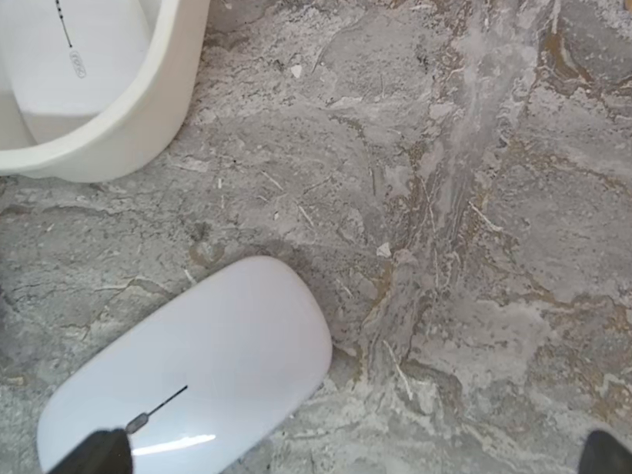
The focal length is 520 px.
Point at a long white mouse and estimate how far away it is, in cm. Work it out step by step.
Location: (201, 378)
Endpoints: (134, 326), (238, 458)
Apparent size = √((238 - 134)² + (458 - 326)²) = 168 px
Actual size ≈ 5.9 cm
Distance = focal length × actual size / apparent size = 520 × 5.9 / 168 = 18.3 cm
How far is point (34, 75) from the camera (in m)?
0.210
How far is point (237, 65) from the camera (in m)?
0.244
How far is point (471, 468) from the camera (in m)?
0.199
